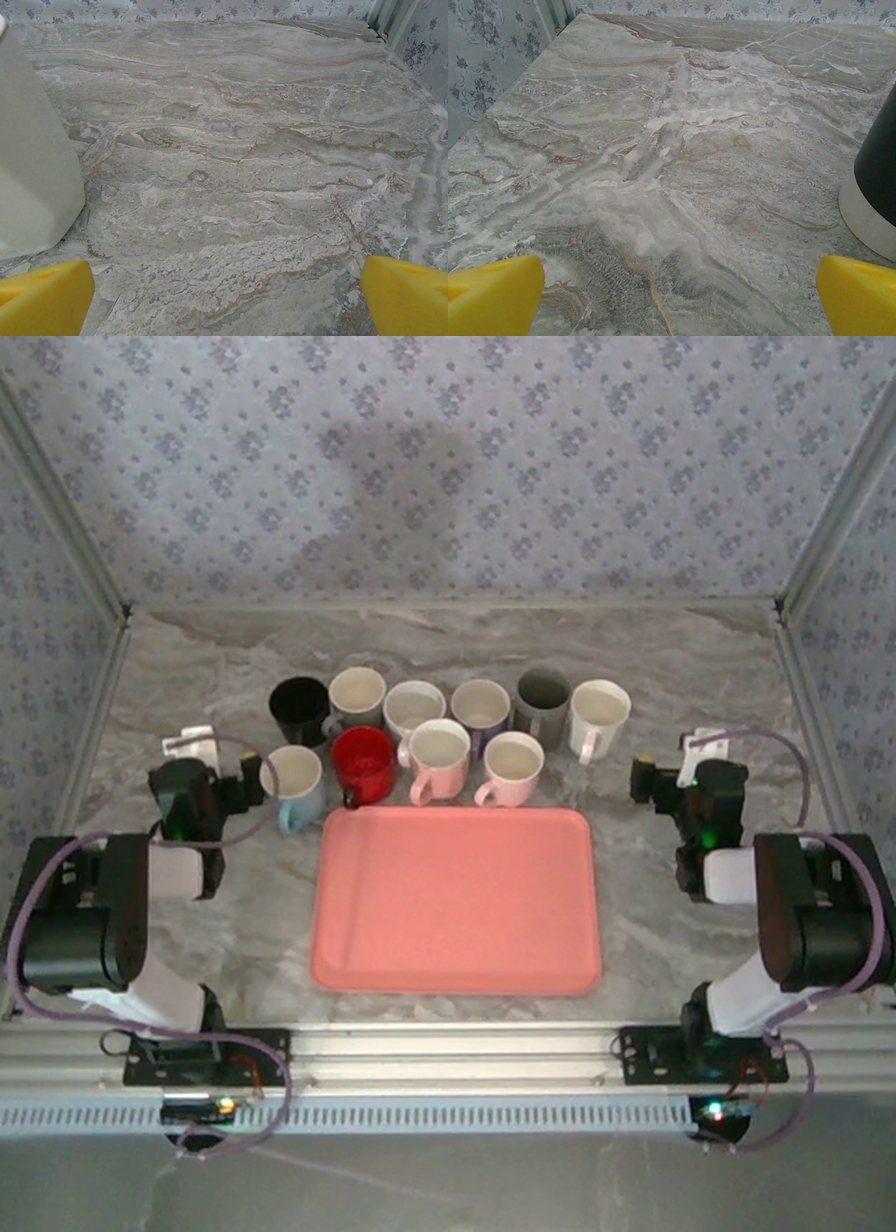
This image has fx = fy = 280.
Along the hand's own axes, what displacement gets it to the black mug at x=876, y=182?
right 99 mm, up 7 mm and forward 52 mm
